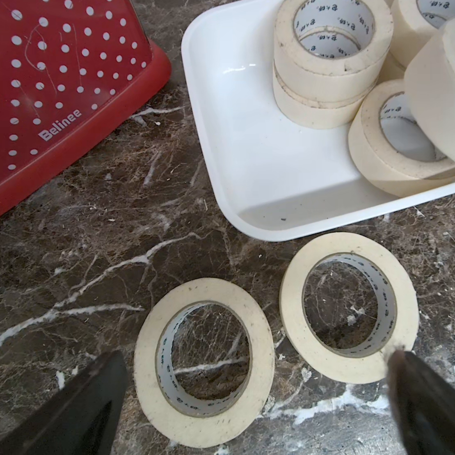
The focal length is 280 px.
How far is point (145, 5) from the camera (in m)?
0.40
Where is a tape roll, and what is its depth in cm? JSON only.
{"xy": [200, 423], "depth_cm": 21.1}
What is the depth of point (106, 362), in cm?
8.5
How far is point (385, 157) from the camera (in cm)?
26.2
